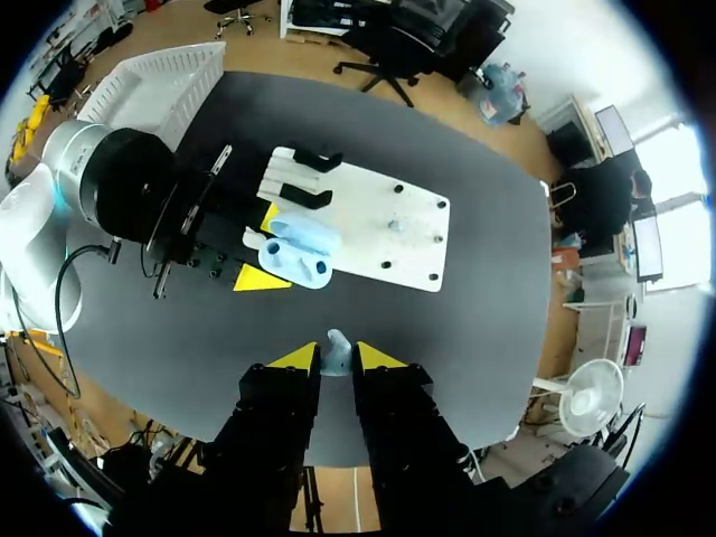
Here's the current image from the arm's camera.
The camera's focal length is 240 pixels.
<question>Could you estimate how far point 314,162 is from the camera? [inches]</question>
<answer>Around 12.2 in.</answer>
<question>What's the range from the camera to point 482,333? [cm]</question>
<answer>Around 36.3 cm.</answer>
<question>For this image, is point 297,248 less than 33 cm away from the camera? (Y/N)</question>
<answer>Y.</answer>
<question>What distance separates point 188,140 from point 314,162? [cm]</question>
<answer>Around 23.5 cm.</answer>
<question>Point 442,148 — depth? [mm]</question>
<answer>Around 393 mm.</answer>
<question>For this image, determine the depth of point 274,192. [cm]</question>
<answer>Around 31.3 cm.</answer>
